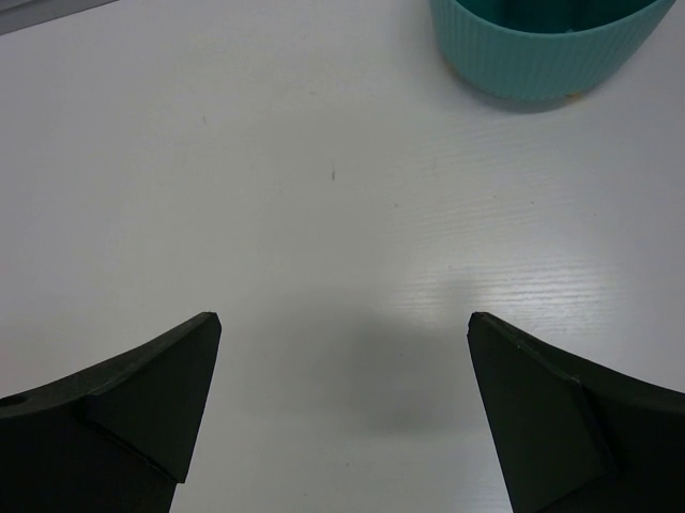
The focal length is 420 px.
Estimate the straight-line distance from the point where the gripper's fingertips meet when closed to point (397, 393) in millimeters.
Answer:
176

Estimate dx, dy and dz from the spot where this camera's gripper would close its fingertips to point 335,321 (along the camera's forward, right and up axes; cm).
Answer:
(17.2, -0.8, -2.4)

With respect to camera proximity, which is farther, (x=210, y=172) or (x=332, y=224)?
(x=210, y=172)

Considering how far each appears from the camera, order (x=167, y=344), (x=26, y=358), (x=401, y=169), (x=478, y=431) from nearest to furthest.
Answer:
(x=167, y=344) < (x=478, y=431) < (x=401, y=169) < (x=26, y=358)

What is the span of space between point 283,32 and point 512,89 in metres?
0.20

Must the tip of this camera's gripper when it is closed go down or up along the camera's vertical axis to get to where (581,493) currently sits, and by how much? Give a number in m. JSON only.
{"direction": "down", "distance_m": 0.022}

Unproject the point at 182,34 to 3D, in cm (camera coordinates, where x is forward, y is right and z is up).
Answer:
(38.6, -15.5, 21.1)

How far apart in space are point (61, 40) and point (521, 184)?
46.3 cm

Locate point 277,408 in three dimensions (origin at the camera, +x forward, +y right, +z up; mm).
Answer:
(325, -56, -114)

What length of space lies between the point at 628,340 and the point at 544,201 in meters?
0.11

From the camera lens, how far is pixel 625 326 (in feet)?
0.90

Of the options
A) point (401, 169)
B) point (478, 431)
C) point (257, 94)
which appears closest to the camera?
point (478, 431)

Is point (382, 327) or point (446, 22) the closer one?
point (446, 22)

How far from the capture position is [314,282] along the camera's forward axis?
0.33 m

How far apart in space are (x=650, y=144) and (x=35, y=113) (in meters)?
0.54

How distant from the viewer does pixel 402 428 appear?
0.30 meters

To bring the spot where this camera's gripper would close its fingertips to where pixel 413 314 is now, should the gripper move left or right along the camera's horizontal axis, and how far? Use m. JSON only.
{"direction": "right", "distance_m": 0.049}

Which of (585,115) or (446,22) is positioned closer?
(446,22)

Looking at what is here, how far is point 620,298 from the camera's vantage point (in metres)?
0.28

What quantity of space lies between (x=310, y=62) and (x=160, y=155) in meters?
0.16

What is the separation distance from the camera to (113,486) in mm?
82

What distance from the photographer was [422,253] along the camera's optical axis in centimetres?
31.1

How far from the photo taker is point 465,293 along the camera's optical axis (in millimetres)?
300

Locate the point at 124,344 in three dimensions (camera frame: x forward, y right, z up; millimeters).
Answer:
(365, -197, -73)

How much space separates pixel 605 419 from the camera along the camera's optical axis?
0.07 m

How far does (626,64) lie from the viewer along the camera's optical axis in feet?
0.95

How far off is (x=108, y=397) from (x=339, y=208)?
262 mm
